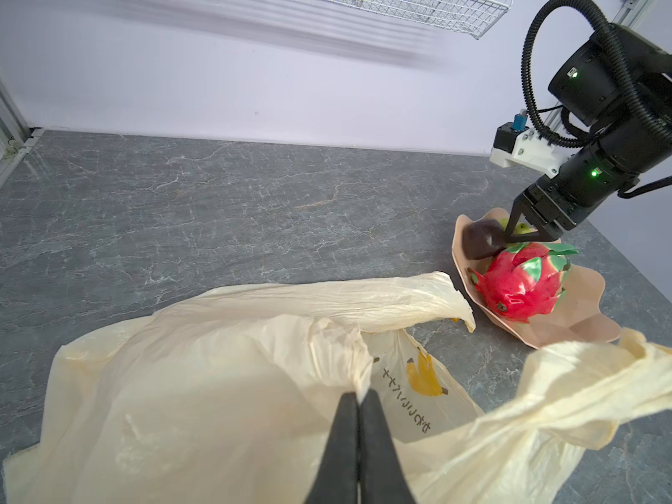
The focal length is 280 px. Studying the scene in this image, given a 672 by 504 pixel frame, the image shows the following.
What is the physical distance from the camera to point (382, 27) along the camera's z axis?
0.53 m

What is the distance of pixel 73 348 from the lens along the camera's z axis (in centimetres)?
27.8

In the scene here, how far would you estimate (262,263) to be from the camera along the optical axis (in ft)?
1.37

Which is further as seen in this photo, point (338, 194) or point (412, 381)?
point (338, 194)

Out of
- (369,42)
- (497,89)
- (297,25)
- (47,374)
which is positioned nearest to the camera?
(47,374)

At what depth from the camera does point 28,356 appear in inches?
11.96

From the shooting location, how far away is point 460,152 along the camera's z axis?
783 millimetres

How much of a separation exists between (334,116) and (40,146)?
512mm

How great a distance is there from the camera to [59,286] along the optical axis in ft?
1.16

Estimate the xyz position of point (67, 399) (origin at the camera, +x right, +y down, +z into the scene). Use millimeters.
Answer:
(-228, 117, 258)

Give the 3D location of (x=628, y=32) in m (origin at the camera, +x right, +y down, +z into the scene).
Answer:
(0.258, -0.181, 0.232)

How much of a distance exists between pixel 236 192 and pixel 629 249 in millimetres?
836

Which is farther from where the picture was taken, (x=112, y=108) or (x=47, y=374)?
(x=112, y=108)

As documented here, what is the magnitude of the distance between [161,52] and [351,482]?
0.64 m

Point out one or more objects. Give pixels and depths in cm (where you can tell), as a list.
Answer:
- cream-yellow plastic bag (206, 393)
- red dragon fruit (520, 284): 35.3 cm

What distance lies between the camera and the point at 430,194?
59.7 cm

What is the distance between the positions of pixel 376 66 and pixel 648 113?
467 mm

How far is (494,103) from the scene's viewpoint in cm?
69.1
